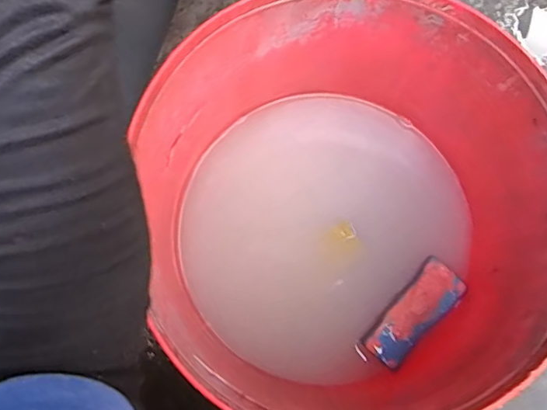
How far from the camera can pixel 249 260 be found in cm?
59.2

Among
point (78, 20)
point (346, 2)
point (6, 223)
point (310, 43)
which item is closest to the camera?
point (78, 20)

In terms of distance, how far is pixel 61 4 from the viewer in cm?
17.7

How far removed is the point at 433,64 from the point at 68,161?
32.8 centimetres

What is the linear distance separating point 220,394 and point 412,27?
29.7 cm

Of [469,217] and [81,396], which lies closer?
[81,396]

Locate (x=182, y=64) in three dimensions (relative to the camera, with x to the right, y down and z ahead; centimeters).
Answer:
(-6.3, -9.7, 37.8)

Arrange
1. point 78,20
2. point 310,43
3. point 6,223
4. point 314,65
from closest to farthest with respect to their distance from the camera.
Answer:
point 78,20
point 6,223
point 310,43
point 314,65

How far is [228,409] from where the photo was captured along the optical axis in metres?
0.320

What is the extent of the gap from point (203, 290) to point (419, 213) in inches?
9.50

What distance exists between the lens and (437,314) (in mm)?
491

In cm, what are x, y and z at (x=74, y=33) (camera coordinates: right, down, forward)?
(-6.7, -5.8, 18.5)

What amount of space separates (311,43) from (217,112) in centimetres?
10.7

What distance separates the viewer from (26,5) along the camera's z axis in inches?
6.87

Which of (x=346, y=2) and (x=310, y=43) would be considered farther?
(x=310, y=43)

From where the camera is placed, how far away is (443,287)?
1.634 feet

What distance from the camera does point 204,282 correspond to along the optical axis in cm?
60.0

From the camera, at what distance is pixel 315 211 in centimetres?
59.9

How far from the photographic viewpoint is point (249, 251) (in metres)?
0.601

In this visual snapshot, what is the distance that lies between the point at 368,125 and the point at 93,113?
48.2 centimetres

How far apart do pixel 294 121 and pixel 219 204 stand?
13.9 centimetres

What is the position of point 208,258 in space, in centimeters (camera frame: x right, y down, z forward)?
(-7.3, 6.0, 61.7)

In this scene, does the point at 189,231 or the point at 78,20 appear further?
the point at 189,231
